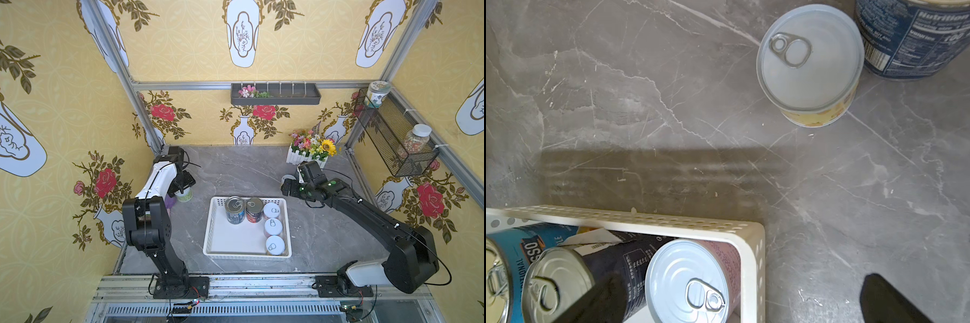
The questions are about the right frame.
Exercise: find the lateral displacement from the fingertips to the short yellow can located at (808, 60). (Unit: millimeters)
51 mm to the right

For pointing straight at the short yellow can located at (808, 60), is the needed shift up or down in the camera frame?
up

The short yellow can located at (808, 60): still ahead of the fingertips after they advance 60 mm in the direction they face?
yes

